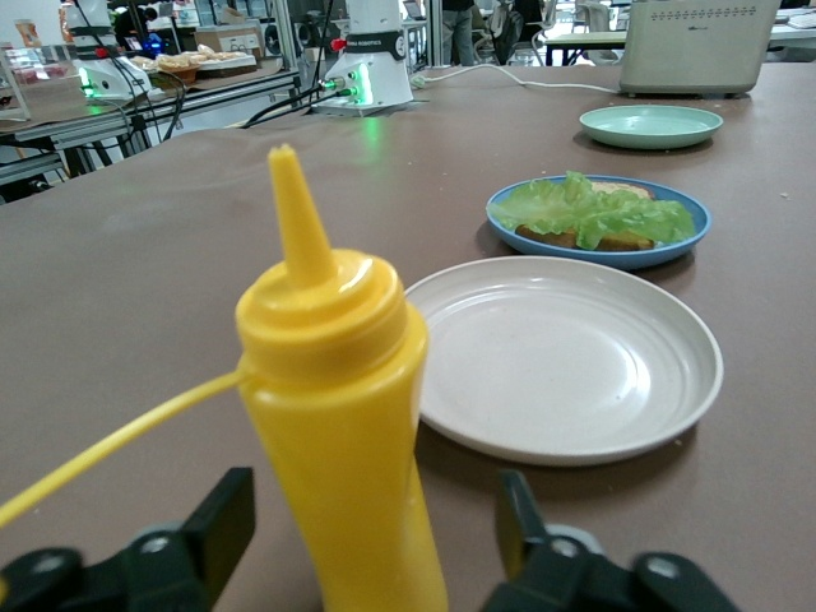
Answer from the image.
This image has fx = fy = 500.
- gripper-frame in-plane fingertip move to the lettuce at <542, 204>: right 133 mm and up 120 mm
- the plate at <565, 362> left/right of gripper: right
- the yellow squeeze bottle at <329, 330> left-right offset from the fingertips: left 8 mm
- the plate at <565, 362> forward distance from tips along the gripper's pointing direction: 145 mm
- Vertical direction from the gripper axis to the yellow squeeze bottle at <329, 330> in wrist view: up
